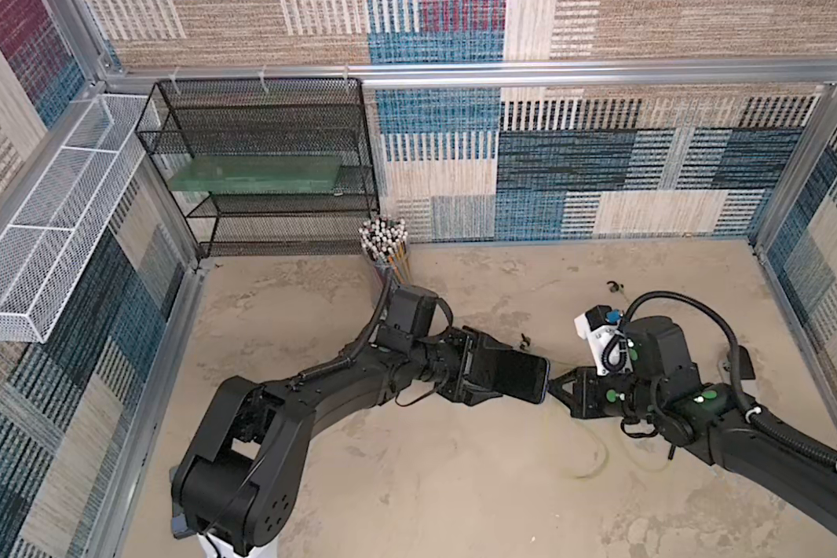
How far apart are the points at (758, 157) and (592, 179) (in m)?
0.31
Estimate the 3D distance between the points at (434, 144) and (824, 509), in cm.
83.1
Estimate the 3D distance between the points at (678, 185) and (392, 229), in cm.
58.7
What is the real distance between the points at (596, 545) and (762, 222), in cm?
76.7
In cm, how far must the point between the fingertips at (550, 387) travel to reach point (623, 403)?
14.4
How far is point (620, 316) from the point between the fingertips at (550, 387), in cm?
15.4
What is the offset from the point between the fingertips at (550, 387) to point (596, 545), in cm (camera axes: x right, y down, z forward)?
6.5, 22.4, -0.8
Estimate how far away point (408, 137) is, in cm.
108.0
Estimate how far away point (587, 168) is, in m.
1.14
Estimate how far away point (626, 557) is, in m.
0.84
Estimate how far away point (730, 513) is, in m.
0.89
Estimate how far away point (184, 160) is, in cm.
109.3
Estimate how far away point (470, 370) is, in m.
0.84
